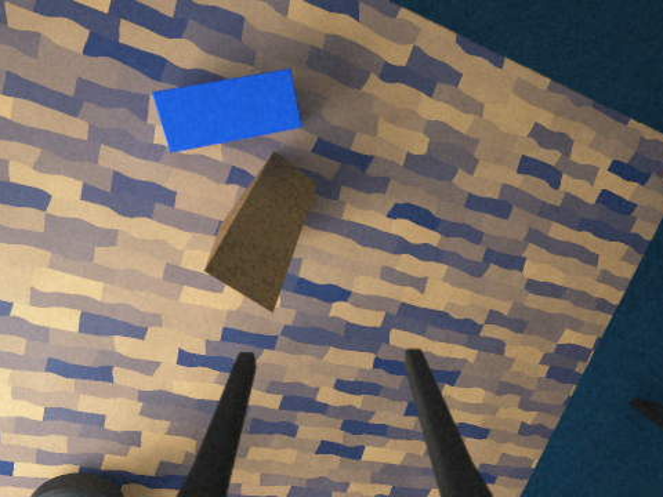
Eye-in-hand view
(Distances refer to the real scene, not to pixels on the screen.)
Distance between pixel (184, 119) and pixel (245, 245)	102 millimeters
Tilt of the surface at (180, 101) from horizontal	0 deg
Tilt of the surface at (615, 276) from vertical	90 deg
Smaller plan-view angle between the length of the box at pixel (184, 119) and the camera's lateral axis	11 deg
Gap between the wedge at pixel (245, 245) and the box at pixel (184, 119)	14 millimeters
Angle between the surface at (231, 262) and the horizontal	58 deg
